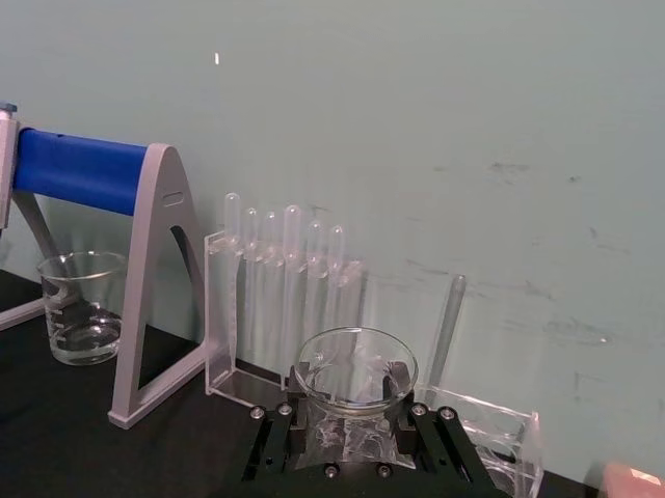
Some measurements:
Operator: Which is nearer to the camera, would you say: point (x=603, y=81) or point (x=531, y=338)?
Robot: point (x=603, y=81)
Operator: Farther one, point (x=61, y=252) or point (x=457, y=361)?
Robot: point (x=61, y=252)
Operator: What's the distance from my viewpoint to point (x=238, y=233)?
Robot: approx. 41.2 cm
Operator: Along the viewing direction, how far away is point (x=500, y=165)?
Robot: approx. 34.1 cm
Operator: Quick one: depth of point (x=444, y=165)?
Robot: approx. 36.0 cm
